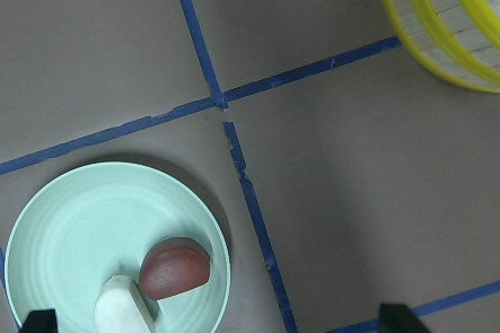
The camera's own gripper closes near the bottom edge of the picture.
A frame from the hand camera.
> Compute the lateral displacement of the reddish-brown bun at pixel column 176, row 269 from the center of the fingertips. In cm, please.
1.2 cm left
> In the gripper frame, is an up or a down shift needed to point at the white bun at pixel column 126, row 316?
Down
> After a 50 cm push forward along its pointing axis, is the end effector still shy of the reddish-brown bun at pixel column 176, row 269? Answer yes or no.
No
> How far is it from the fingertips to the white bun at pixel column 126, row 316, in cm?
31.3 cm
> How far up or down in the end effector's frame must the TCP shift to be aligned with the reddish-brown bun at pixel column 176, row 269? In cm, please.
9.0 cm down
